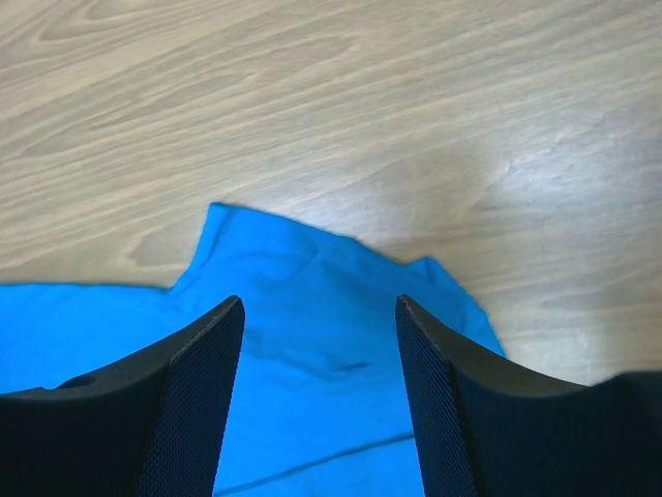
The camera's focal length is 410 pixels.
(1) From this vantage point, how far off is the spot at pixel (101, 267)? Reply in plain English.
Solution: Looking through the camera, the spot at pixel (101, 267) is about 308 mm away.
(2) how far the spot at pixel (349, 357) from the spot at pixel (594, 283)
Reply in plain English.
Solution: The distance from the spot at pixel (349, 357) to the spot at pixel (594, 283) is 144 mm.
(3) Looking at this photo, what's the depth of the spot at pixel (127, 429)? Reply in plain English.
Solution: From where the picture was taken, the spot at pixel (127, 429) is about 66 mm away.
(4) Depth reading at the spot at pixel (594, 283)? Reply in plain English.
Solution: The depth of the spot at pixel (594, 283) is 209 mm.
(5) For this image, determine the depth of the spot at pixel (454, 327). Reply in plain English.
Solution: Relative to the camera, the spot at pixel (454, 327) sits at a depth of 233 mm.
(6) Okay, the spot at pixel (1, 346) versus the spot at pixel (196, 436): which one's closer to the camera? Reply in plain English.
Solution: Between the spot at pixel (1, 346) and the spot at pixel (196, 436), the one that comes first in depth is the spot at pixel (196, 436).
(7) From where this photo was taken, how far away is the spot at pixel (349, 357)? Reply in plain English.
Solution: The distance from the camera to the spot at pixel (349, 357) is 257 mm.
